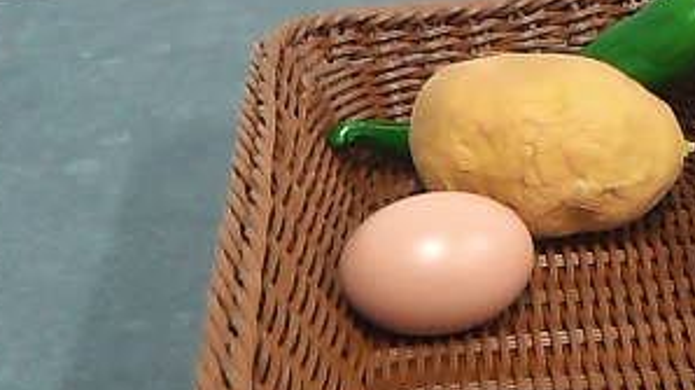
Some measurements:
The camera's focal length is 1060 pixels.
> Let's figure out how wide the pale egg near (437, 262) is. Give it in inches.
2.3 in
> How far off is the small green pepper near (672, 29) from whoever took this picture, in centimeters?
38.6 cm
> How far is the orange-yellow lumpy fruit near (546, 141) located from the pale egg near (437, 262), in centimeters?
5.9 cm
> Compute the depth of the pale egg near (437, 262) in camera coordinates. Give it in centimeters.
30.9 cm
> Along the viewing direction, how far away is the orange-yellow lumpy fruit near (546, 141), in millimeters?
336 mm
